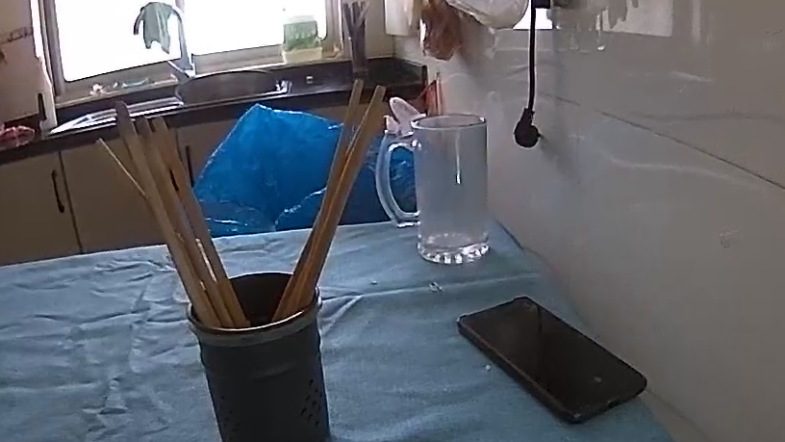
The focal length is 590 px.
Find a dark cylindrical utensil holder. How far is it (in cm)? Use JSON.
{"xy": [263, 372], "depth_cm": 33.1}
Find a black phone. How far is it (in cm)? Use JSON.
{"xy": [573, 377], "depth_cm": 41.9}
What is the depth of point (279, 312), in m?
0.370
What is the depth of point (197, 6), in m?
1.921
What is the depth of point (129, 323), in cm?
54.3
